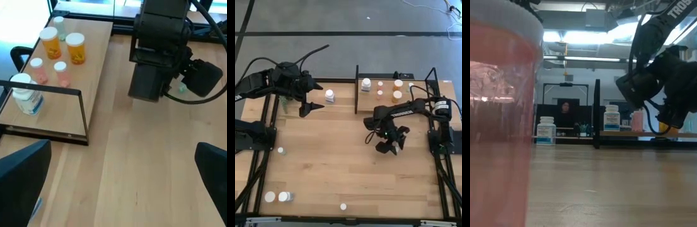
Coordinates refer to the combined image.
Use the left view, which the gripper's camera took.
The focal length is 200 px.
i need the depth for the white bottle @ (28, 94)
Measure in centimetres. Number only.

39

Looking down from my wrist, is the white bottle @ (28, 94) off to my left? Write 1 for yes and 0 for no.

1

